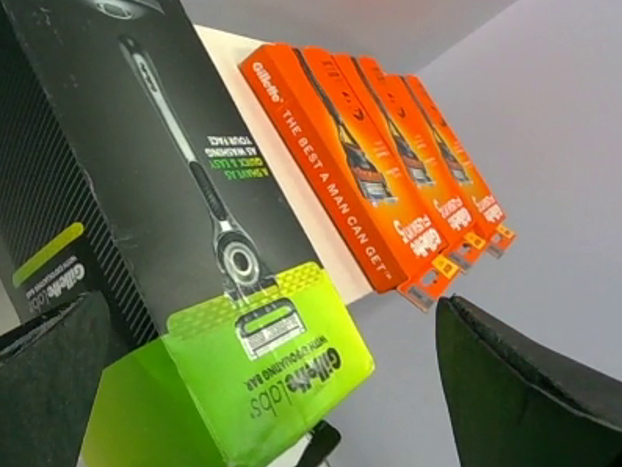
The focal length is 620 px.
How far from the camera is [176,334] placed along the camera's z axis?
0.563ft

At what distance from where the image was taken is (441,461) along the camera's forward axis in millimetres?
810

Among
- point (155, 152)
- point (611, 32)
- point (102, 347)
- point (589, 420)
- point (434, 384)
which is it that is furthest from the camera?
point (434, 384)

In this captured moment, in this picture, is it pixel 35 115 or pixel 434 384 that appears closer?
pixel 35 115

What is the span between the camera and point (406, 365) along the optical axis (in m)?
0.815

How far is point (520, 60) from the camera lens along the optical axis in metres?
0.702

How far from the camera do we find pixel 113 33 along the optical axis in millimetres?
213

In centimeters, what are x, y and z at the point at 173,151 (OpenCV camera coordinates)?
(-4.7, -2.8, 20.8)

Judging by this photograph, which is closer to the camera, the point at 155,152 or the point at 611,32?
the point at 155,152

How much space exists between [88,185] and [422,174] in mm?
371

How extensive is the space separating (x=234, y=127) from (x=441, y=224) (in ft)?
0.902

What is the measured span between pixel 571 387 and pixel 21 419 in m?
0.086

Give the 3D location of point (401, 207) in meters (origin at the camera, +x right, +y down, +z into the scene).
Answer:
(0.064, -0.018, 0.435)

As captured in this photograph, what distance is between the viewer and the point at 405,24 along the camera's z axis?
2.001ft

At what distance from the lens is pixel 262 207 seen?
0.234m

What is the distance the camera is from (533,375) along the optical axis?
0.095 m

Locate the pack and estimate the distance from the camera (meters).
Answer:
(140, 212), 0.183 meters

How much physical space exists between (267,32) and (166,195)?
13.29 inches
